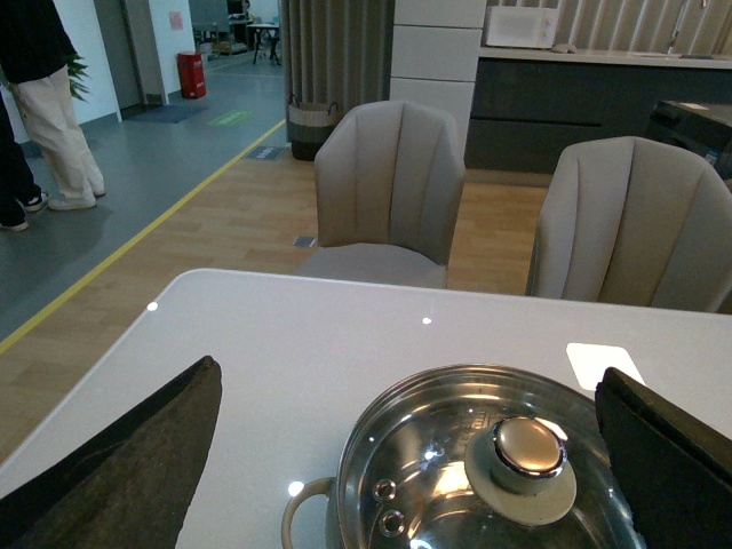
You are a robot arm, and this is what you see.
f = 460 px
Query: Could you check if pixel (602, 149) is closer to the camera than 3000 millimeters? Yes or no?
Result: yes
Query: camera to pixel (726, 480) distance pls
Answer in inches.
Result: 3
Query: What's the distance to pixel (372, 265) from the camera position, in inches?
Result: 58
